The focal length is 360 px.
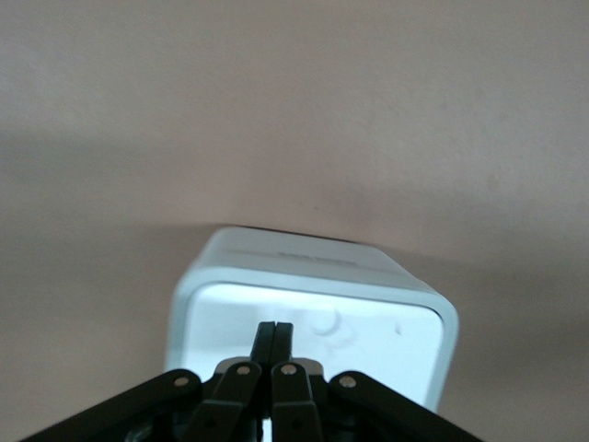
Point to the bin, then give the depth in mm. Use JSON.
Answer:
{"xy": [313, 304], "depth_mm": 172}

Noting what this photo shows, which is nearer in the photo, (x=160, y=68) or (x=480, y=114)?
(x=160, y=68)

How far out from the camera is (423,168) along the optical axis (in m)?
0.287

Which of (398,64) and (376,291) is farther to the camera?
(398,64)

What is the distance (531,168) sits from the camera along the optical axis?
29.4cm

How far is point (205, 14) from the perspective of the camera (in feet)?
0.817

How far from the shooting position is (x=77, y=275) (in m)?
0.281

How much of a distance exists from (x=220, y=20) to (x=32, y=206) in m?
0.196

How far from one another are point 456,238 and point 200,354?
0.230 m

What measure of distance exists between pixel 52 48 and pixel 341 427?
294 millimetres

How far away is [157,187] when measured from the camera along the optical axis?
27.2 cm

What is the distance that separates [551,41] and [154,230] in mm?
341

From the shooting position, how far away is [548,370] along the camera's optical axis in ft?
1.113

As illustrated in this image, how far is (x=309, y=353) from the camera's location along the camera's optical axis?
17.7cm

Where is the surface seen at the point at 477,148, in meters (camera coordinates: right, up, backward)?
(0.145, 0.062, -0.287)

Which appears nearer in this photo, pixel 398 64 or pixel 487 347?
pixel 398 64

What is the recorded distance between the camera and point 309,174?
28.0cm

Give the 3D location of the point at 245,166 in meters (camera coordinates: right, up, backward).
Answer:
(-0.040, 0.045, -0.274)
